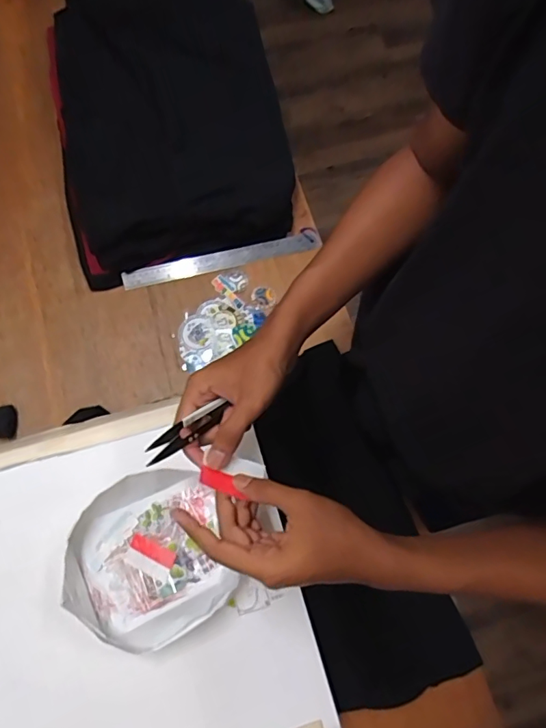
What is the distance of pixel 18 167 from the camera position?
33.39 inches

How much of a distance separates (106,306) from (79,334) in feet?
0.207

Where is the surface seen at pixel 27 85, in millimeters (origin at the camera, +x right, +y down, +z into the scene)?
(-462, -522, 916)

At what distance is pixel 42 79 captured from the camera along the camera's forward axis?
929 mm

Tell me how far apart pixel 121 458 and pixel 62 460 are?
0.217ft

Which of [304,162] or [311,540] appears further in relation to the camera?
[304,162]

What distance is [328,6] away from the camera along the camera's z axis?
6.318 ft

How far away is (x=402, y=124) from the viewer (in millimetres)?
1792

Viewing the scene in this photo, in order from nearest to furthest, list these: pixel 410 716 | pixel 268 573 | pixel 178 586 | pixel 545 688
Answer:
pixel 268 573 < pixel 178 586 < pixel 410 716 < pixel 545 688

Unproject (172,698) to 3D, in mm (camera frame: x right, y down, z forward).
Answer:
(-108, 358, 521)

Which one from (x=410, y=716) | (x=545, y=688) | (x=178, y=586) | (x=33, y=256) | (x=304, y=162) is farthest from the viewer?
(x=304, y=162)

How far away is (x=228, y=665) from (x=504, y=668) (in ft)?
3.931

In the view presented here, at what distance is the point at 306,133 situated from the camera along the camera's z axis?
177.2 centimetres

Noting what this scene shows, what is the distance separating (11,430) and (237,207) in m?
0.476

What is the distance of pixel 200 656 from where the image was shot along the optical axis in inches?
21.14

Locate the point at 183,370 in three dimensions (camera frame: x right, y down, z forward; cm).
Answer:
(-14.1, 1.0, 77.3)

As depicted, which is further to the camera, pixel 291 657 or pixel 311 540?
pixel 291 657

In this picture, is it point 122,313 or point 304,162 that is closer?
point 122,313

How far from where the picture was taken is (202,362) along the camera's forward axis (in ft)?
2.524

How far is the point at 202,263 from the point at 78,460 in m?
0.381

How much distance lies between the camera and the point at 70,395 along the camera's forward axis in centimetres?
74.3

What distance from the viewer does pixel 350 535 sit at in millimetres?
388

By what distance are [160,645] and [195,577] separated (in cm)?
7.2
